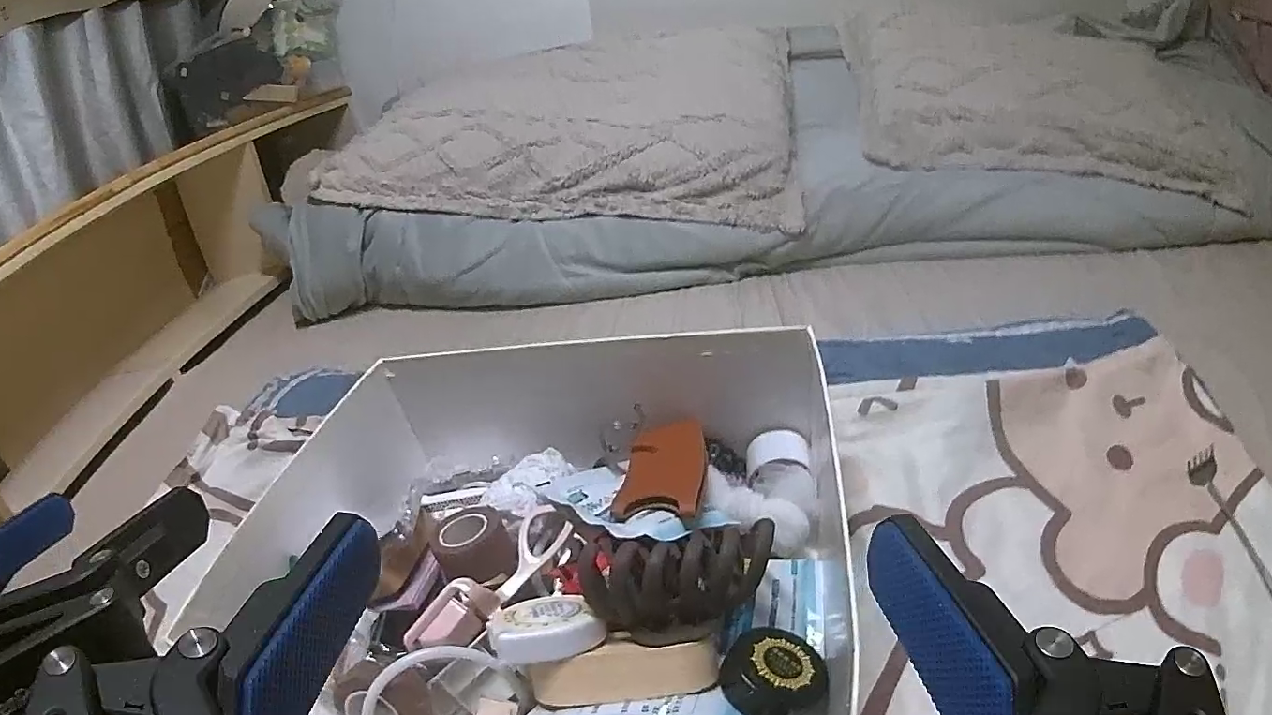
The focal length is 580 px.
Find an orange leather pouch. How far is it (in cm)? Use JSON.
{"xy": [665, 468], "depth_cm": 31.0}
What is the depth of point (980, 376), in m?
0.376
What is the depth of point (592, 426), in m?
0.384
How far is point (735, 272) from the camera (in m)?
0.682
